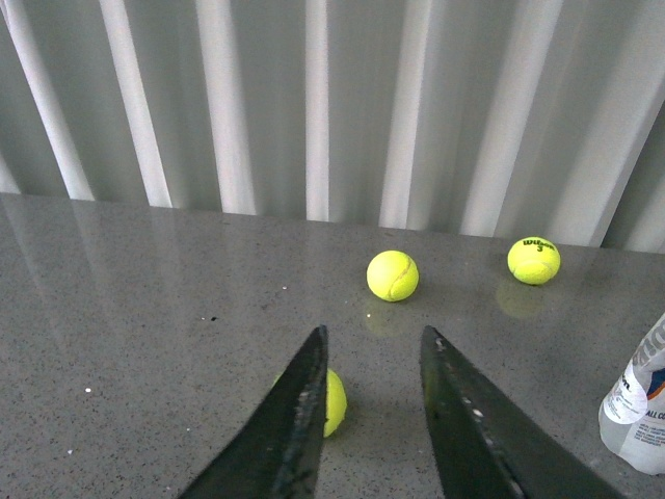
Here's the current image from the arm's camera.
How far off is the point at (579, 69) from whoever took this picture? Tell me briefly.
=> It's 56.7 centimetres away.
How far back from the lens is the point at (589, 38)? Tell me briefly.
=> Roughly 54.7 centimetres from the viewpoint.
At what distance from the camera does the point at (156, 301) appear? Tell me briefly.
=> Depth: 52.5 centimetres.
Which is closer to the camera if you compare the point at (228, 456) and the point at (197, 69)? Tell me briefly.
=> The point at (228, 456) is closer to the camera.
